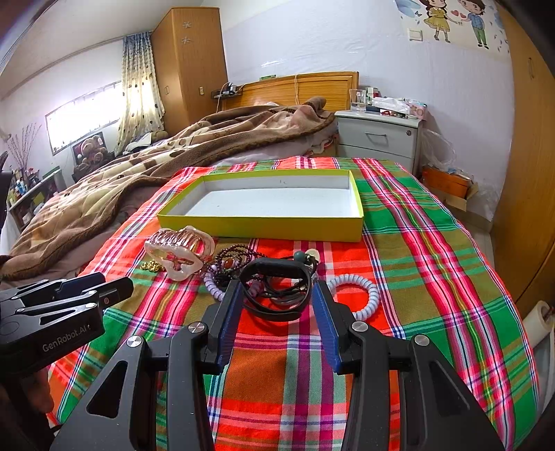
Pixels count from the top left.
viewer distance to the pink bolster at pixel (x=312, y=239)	Not visible.
farther one between the spot at (x=263, y=92) and the spot at (x=374, y=348)	The spot at (x=263, y=92).
plaid cloth pixel	(x=434, y=264)
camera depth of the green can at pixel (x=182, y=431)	Not in this picture.
the spot at (x=256, y=398) distance from the spot at (x=273, y=138)	77.5 cm.
the shallow yellow box at pixel (x=264, y=227) depth from viewpoint	24.9 cm.
